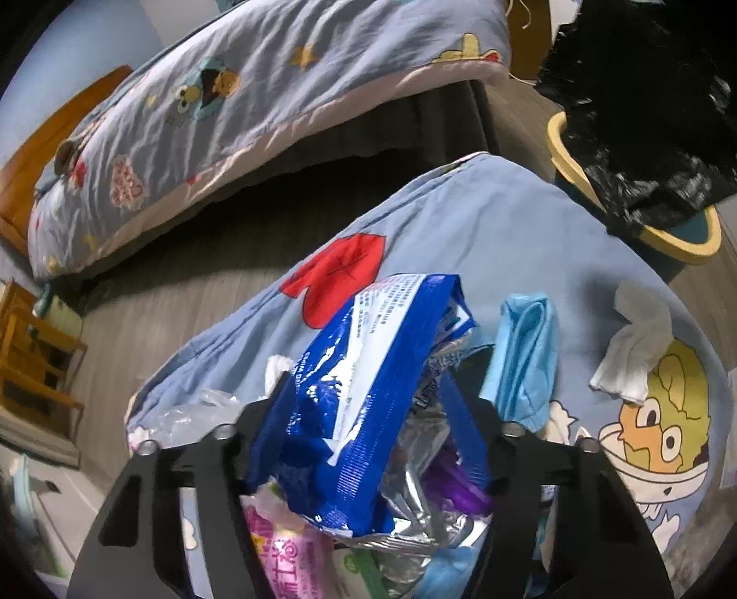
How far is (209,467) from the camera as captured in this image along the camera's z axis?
5.7cm

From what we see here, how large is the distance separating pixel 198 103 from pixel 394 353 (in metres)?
0.55

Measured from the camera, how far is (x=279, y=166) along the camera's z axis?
477 millimetres

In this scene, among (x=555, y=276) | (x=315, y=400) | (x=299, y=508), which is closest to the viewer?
(x=299, y=508)

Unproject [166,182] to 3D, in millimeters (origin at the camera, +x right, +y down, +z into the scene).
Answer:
(-433, -261, 449)

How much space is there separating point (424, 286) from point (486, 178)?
17.2 centimetres

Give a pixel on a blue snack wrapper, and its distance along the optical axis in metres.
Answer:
(369, 346), 0.122 metres

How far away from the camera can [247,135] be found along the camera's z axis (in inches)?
14.92

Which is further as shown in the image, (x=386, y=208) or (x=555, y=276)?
(x=386, y=208)

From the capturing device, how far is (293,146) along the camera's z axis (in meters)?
0.43

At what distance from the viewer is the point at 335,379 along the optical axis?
0.12m

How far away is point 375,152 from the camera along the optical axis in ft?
1.45

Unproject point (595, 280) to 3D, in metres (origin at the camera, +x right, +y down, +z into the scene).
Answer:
(0.175, -0.019, 0.168)

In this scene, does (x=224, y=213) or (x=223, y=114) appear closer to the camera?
(x=223, y=114)

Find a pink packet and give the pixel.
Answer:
[286,553]

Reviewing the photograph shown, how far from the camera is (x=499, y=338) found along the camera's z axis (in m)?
0.15

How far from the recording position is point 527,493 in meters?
0.05

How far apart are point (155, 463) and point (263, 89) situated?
0.48m

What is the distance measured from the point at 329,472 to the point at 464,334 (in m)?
0.09
